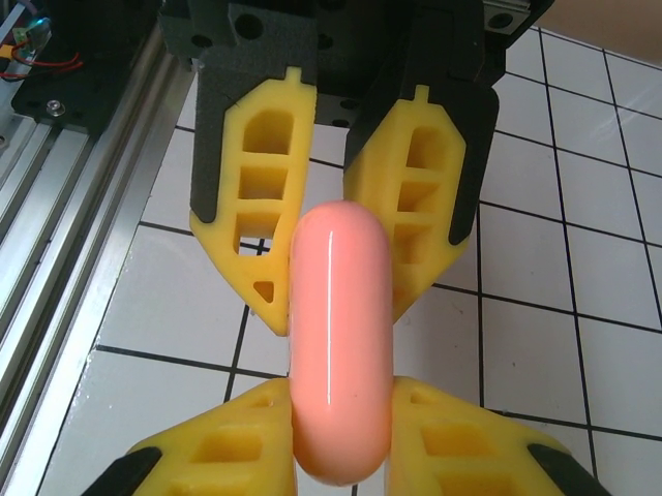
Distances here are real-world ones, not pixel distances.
Between pixel (464, 381) and pixel (349, 451), the distance is 29.0cm.
The camera depth at pixel (392, 408) is 7.7cm.
The distance between the lens and pixel (629, 426) is 35.2cm.
The real-world distance between pixel (651, 125) and pixel (587, 393) is approximately 38.5cm.
Pixel (372, 296) and pixel (629, 426) sit about 39.6cm from each other.
The range from the camera to pixel (464, 381) is 33.5cm.
The depth of pixel (651, 125) is 52.4cm.
